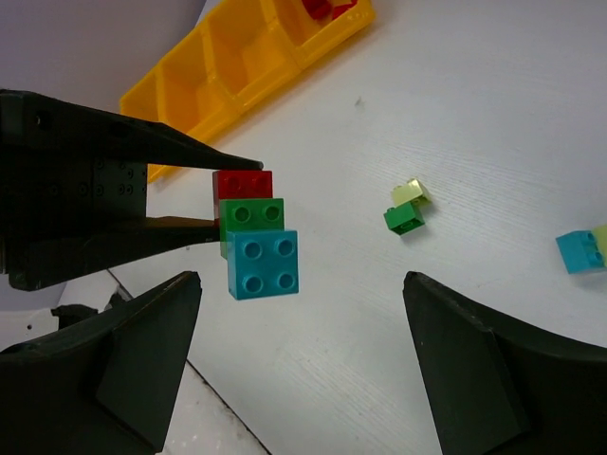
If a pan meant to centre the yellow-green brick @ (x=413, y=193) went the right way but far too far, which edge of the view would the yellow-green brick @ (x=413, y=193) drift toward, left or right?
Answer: left
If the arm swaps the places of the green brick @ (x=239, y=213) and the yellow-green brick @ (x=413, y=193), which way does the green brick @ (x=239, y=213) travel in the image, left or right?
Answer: right
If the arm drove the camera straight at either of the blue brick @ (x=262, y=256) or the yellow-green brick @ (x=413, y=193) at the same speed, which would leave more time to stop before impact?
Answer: the yellow-green brick
